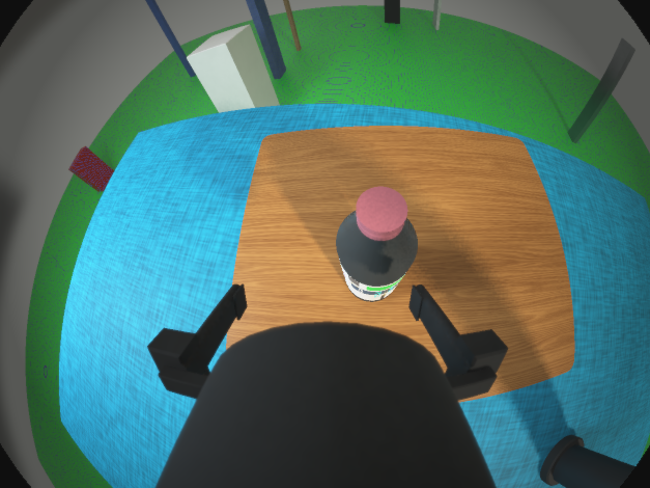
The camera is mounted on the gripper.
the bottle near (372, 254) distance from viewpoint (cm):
15.2
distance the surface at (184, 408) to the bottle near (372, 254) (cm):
35.6
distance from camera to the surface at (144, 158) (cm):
48.0
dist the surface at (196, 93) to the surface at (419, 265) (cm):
264.9
